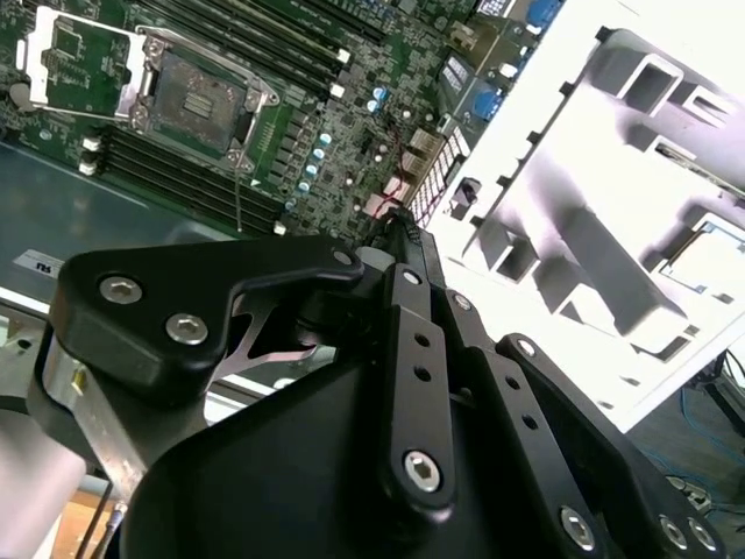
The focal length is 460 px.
Edge to edge, how wide is the grey holder block @ 640,78? (in cm)
Somewhere near 4.8 cm.
